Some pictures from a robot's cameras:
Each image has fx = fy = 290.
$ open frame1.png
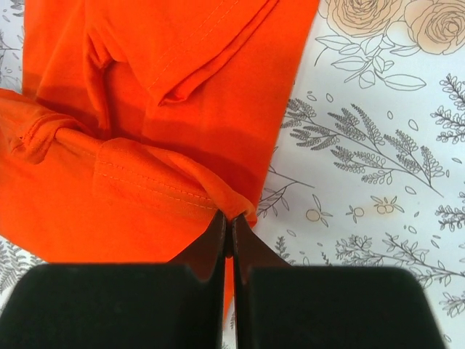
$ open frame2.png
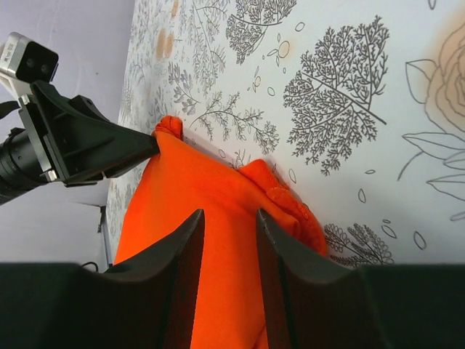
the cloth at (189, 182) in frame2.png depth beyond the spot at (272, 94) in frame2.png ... 5 cm.
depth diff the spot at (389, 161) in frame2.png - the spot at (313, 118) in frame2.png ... -3 cm.
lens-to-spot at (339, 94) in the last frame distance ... 12 cm.
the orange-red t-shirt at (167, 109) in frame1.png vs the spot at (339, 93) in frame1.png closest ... The spot at (339, 93) in frame1.png.
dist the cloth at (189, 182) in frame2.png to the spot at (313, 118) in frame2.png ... 11 cm.
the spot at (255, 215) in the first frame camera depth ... 18 cm.
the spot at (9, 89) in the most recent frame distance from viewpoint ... 27 cm.
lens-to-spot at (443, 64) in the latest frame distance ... 9 cm.
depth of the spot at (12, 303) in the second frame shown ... 3 cm.
